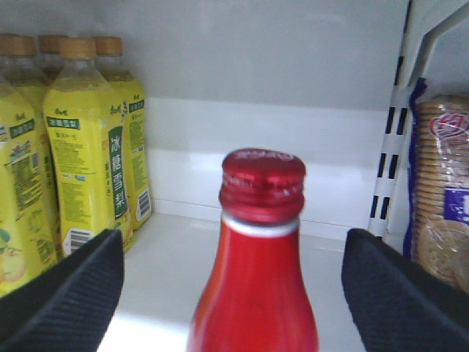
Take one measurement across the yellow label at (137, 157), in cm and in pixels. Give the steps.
True size: about 16.9 cm
Opposite edges: (126, 81), (147, 218)
Apparent size = sqrt((147 - 126)^2 + (218 - 81)^2) = 139 px
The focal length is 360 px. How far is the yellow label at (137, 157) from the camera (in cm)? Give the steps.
Distance = focal length * true size / apparent size = 360 * 16.9 / 139 = 43.8 cm
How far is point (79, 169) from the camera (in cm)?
32.8
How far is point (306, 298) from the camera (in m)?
0.13
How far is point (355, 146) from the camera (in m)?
0.39
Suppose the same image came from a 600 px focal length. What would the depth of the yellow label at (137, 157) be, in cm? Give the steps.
Distance = focal length * true size / apparent size = 600 * 16.9 / 139 = 72.9 cm
